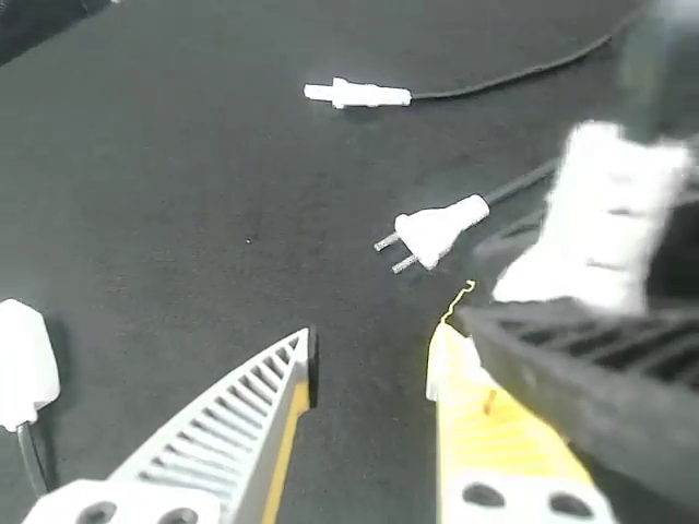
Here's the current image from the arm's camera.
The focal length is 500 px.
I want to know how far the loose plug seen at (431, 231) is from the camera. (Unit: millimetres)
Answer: 215 millimeters
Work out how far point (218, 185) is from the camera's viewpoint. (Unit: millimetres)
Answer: 271 millimeters
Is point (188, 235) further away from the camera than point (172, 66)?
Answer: No
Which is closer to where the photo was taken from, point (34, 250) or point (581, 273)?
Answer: Point (581, 273)
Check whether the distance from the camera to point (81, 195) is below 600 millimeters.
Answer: Yes
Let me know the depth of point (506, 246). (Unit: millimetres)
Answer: 96 millimeters
